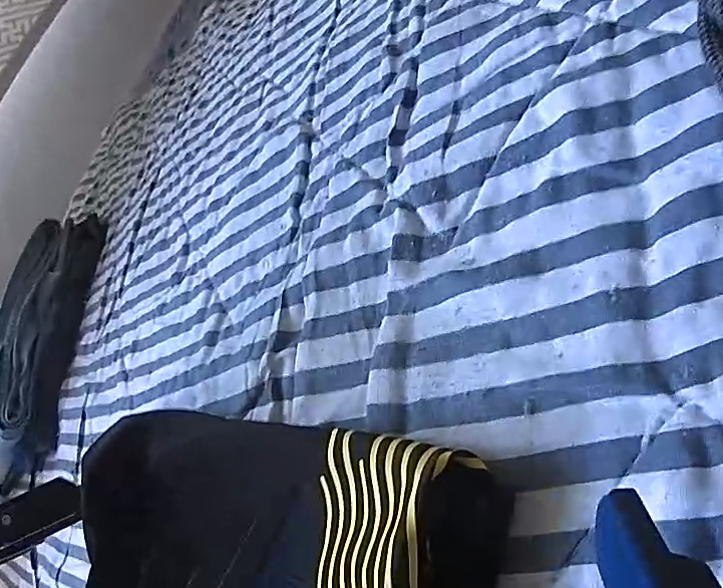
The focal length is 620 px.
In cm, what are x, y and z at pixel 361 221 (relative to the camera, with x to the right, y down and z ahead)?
(0.0, -3.1, 26.7)

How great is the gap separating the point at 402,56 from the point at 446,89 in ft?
0.19

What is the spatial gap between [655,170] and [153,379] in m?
0.32

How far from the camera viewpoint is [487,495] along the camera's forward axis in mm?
162

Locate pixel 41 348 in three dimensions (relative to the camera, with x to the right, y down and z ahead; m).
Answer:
(-0.297, 0.043, 0.530)

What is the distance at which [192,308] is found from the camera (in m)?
0.39

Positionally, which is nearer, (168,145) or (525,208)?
(525,208)

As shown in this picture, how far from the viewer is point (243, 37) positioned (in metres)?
0.56

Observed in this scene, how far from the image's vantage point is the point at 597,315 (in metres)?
0.17

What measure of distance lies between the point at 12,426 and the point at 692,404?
0.54m

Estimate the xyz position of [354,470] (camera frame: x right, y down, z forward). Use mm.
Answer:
(-3, 53, 187)

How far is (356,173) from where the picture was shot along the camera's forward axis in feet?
0.95

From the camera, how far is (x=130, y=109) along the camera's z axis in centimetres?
89.4

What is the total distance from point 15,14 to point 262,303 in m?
0.84

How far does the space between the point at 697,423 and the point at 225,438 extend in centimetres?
19.0

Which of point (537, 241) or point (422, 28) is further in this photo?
point (422, 28)

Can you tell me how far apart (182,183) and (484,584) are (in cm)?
42.7

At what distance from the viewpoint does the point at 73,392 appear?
1.726 feet

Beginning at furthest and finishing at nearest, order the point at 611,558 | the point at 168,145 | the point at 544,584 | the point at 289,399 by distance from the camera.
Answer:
the point at 168,145
the point at 289,399
the point at 544,584
the point at 611,558

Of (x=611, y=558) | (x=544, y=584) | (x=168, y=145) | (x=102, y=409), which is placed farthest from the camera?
(x=168, y=145)

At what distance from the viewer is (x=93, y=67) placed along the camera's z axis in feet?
3.07

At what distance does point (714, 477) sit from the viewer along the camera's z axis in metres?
0.12
